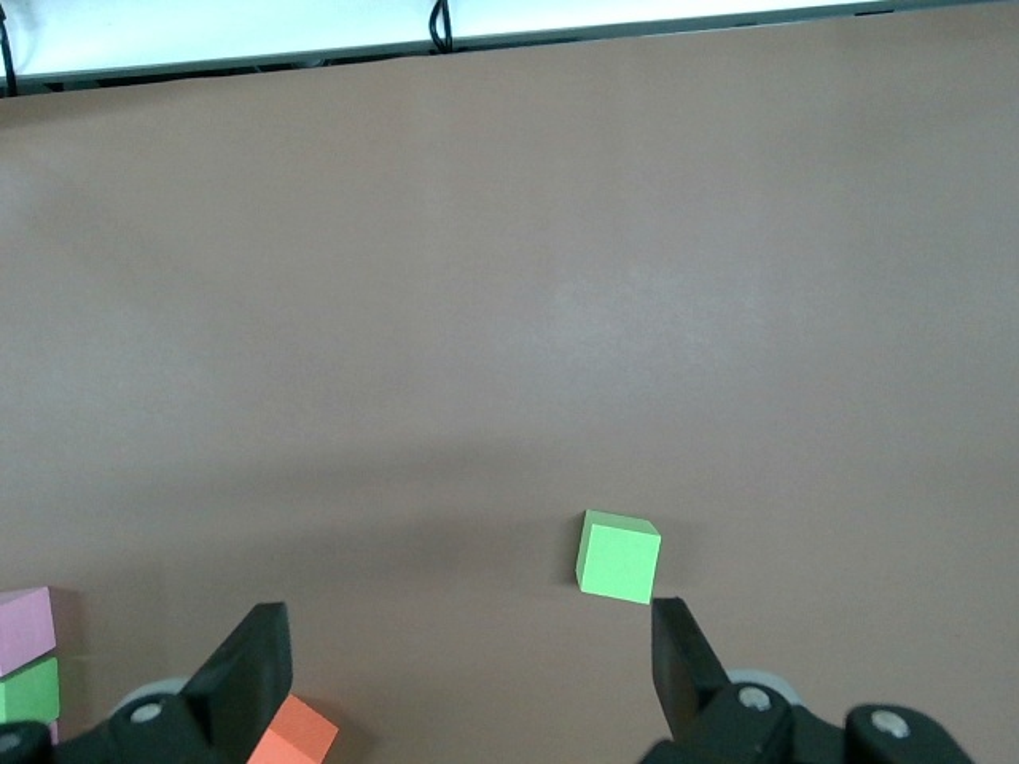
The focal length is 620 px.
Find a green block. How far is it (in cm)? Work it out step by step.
Pixel: (616, 557)
Opposite edges: (580, 550), (655, 563)
Size in pixels = √((655 - 580)² + (563 - 550)²) = 76 px
Actual size ≈ 6.5 cm
Depth = focal length × actual size / size in pixels = 620 × 6.5 / 76 = 53.0 cm
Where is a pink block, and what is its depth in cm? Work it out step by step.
Pixel: (26, 613)
Opposite edges: (27, 589), (27, 662)
Size in pixels = 662 - 589 = 73 px
Actual size ≈ 6.6 cm
Depth = focal length × actual size / size in pixels = 620 × 6.6 / 73 = 56.1 cm
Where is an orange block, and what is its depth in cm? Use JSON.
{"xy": [298, 736], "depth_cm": 54.7}
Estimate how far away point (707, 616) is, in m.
0.581
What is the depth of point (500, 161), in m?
0.584
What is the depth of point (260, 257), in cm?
59.2
